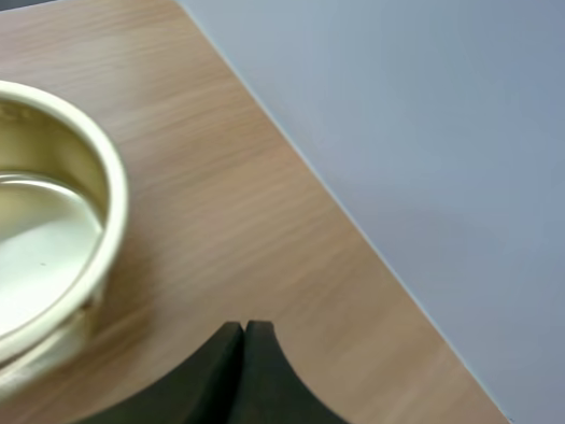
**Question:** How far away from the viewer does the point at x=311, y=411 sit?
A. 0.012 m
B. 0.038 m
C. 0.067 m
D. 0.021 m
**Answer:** C.

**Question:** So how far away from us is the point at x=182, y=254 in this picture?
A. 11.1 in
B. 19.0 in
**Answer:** A.

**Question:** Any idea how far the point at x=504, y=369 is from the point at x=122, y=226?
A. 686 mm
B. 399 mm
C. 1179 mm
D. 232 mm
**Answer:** D.

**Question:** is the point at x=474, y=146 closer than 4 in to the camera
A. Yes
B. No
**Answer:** B.

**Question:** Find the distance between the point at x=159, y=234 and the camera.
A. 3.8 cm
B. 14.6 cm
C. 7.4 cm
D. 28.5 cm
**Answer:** D.

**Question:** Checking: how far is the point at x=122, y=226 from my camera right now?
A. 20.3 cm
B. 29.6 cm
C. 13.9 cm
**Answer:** A.

